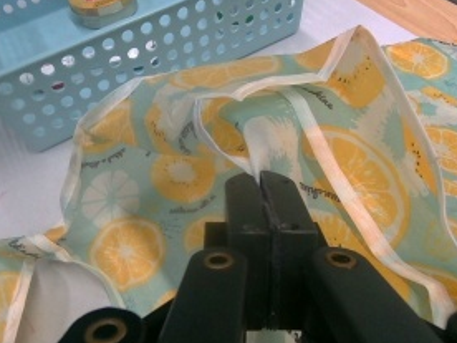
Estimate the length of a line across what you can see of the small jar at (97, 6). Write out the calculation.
True size ~ 6.4 cm
Opposite edges: (72, 6), (136, 6)
Size in the image = 136 - 72 = 64 px
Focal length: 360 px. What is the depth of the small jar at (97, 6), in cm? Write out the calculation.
Distance = focal length * true size / size in the image = 360 * 6.4 / 64 = 36.0 cm
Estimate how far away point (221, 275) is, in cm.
6.8
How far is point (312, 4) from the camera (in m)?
0.374
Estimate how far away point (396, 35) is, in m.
0.340
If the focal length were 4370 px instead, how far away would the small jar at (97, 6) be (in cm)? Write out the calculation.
Distance = focal length * true size / size in the image = 4370 * 6.4 / 64 = 437.0 cm
